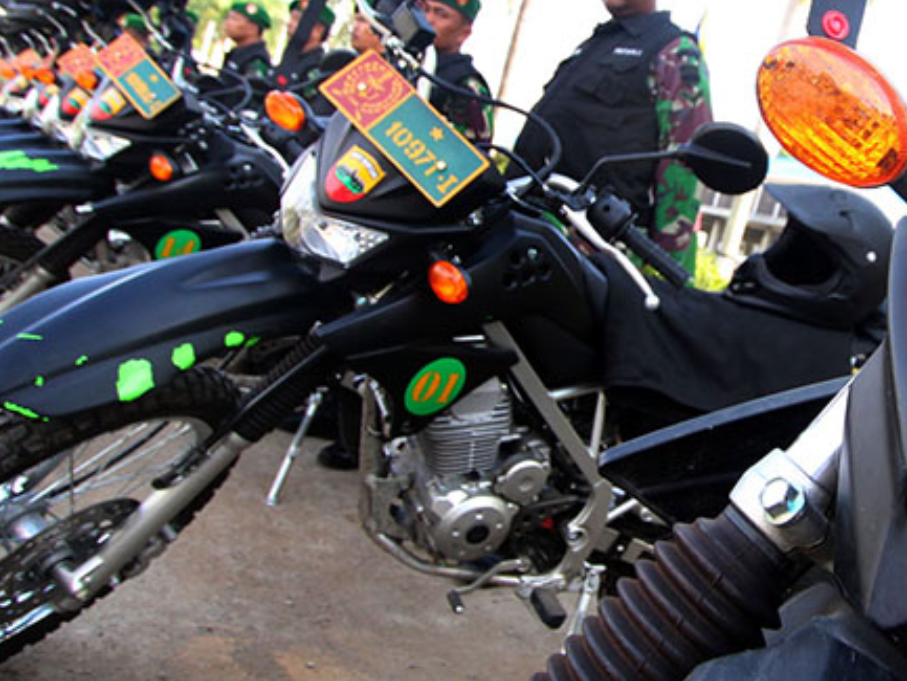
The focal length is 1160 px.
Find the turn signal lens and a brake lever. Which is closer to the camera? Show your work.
Turn signal lens: at (834, 112), depth ≈ 55.3 cm
Brake lever: at (598, 237), depth ≈ 107.2 cm
Comparison: 55.3 < 107.2
Answer: turn signal lens
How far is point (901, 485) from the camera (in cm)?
52.6
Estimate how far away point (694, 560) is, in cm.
59.8
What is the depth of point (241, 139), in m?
1.678
